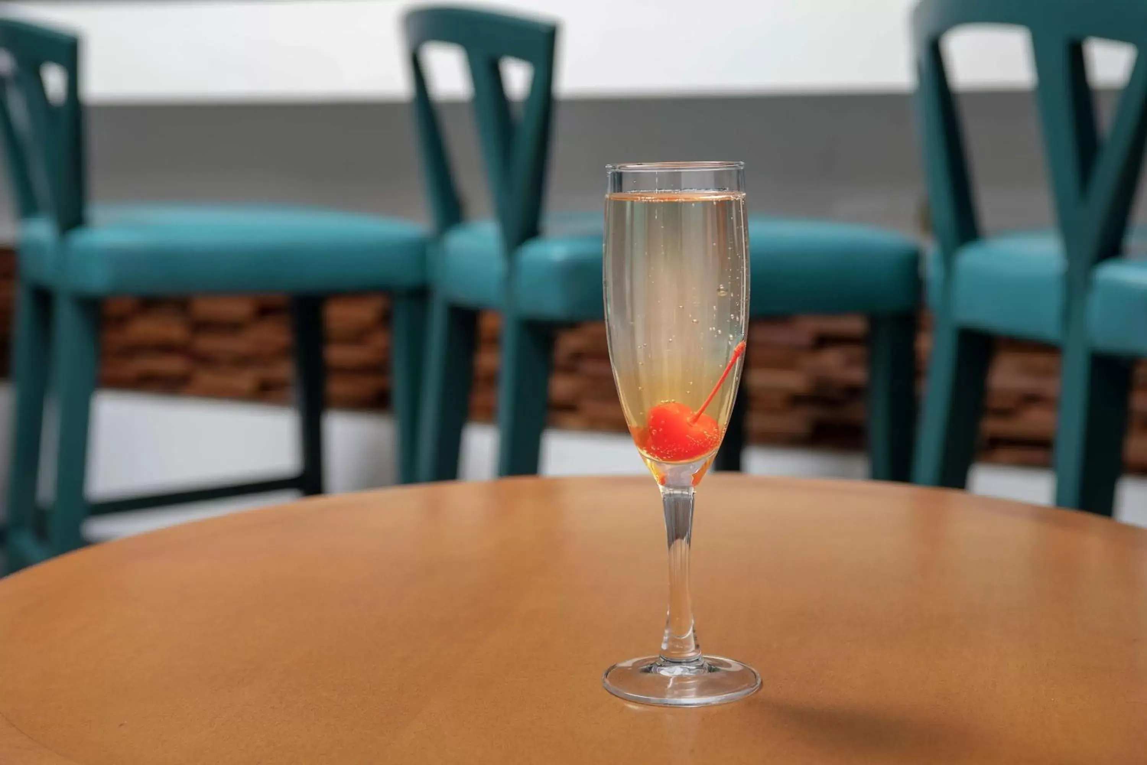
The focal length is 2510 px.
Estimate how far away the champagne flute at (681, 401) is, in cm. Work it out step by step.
Opposite edges: (681, 161), (681, 705)
Actual size ≈ 21.9 cm
Apparent size = 705 - 161 = 544 px
Depth = focal length × actual size / apparent size = 2510 × 21.9 / 544 = 101.0 cm
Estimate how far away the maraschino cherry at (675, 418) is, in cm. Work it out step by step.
Opposite edges: (638, 434), (741, 357)
Actual size ≈ 5.3 cm
Apparent size = √((741 - 638)² + (434 - 357)²) = 129 px
Depth = focal length × actual size / apparent size = 2510 × 5.3 / 129 = 103.1 cm
